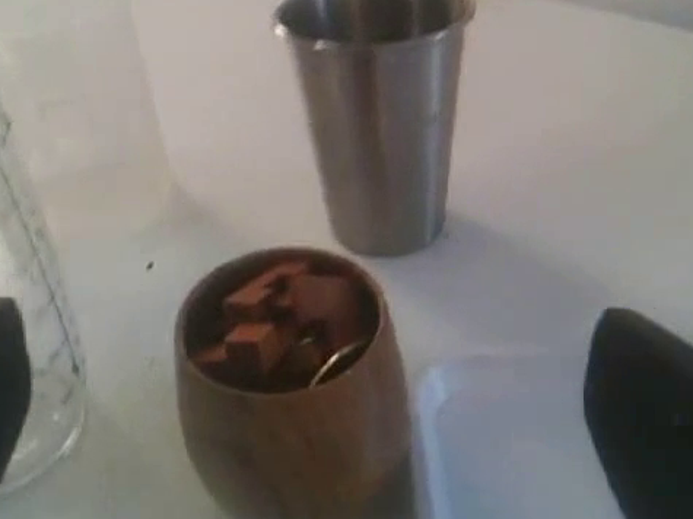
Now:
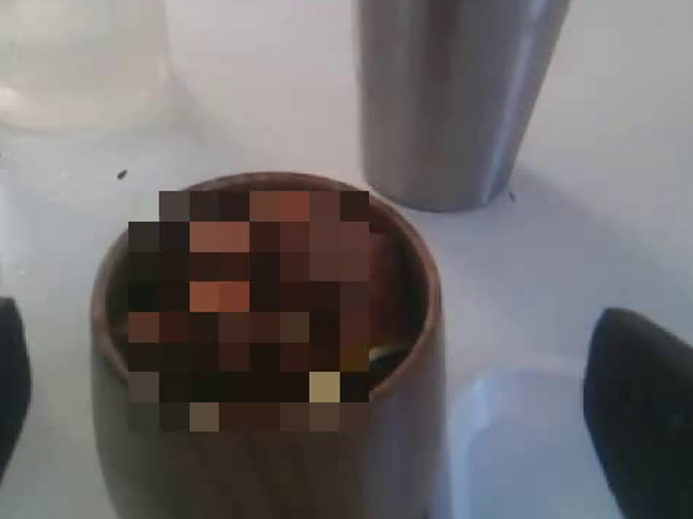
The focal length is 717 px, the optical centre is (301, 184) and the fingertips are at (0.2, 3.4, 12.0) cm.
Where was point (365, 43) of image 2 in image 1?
[319, 148]
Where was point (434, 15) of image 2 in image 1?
[363, 126]
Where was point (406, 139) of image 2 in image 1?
[360, 208]
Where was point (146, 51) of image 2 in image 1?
[152, 168]
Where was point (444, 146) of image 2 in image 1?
[389, 209]
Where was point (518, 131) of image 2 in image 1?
[442, 189]
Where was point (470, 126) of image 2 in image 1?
[405, 192]
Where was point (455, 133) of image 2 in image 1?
[395, 199]
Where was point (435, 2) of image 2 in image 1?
[363, 118]
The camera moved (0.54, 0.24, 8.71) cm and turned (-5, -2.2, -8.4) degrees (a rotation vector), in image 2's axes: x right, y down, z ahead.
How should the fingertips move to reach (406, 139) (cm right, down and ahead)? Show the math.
Same point in image 1: (360, 208)
Lens distortion: small, but the shift is too small to rely on once the turn is undone
Depth ≈ 24.4 cm
Right of the camera = (x - centre x) * depth / focal length = (406 - 301) * 24.4 / 717 = 3.6 cm
Down from the camera = (y - centre y) * depth / focal length = (139 - 184) * 24.4 / 717 = -1.5 cm
From the fingertips = (right, down, depth) - fingertips = (3.6, -1.5, 24.4) - (0.2, 3.4, 12.0) = (3.4, -4.9, 12.4) cm
Between the fingers? no
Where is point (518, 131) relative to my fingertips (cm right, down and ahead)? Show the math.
Same point in image 1: (442, 189)
Lens distortion: small
With the camera's turn undone = (442, 189) rotated by (5, 2.2, 8.4) degrees = (473, 149)
Disparity in x = 473 - 518 = -45 px
Pixels from centre = 473 - 301 = 172 px
Depth = (focal length * move right - pixels from centre * move ahead) / disparity = (717 * 0.54 - 172 * 8.71) / (-45) = (387.18 - 1498.12) / (-45) = -1110.94 / (-45) = 24.7 cm
Right of the camera = (x - centre x) * depth / focal length = (518 - 301) * 24.7 / 717 = 7.5 cm
Down from the camera = (y - centre y) * depth / focal length = (131 - 184) * 24.7 / 717 = -1.8 cm
From the fingertips = (right, down, depth) - fingertips = (7.5, -1.8, 24.7) - (0.2, 3.4, 12.0) = (7.3, -5.2, 12.7) cm
Between the fingers? no
